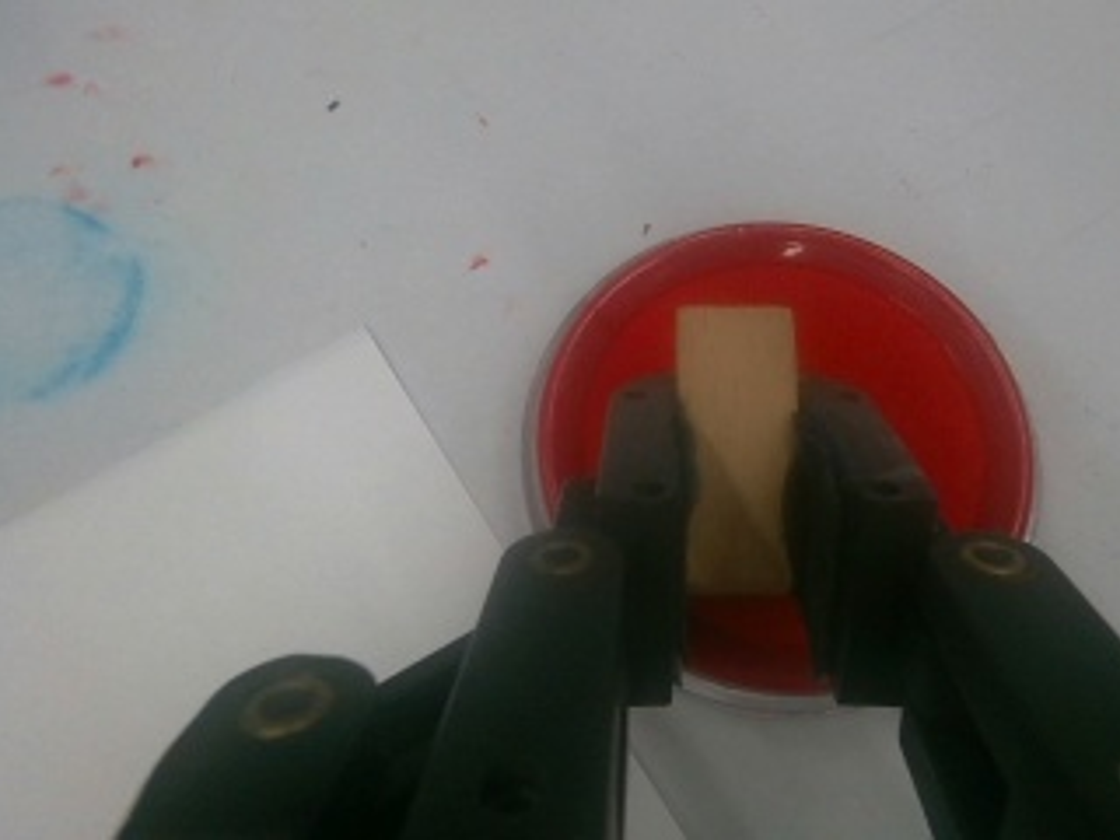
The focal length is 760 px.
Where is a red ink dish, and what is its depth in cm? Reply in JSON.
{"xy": [890, 337], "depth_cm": 12.5}
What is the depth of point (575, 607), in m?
0.065
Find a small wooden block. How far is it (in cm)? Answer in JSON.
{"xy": [736, 341], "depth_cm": 9.6}
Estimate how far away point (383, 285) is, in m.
0.141
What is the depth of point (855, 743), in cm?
11.4
